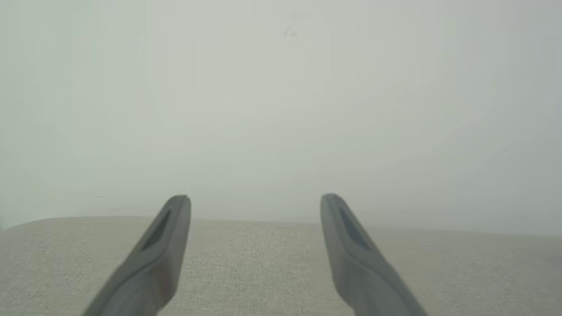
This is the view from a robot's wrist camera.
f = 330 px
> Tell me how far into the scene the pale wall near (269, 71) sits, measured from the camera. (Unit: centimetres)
58.0 cm
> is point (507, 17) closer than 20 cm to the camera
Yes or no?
no
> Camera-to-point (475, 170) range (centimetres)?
63.0 cm
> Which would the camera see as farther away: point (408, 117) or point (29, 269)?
point (408, 117)
